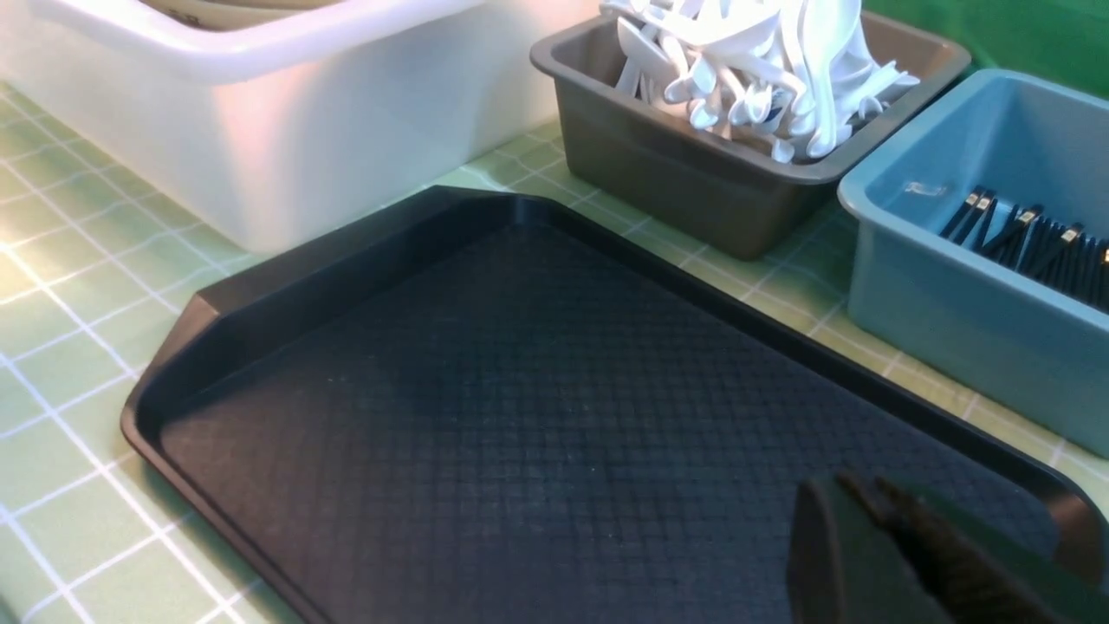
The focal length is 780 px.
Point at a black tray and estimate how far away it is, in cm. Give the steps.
Pixel: (519, 408)
Edge pixels: (125, 405), (935, 405)
Apparent size = 935 - 125 = 810 px
Physical size: about 40.7 cm
Distance = focal length * physical size / apparent size = 780 * 40.7 / 810 = 39.2 cm
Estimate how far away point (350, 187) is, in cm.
50.3
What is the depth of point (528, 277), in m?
0.49
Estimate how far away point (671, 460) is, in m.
0.39
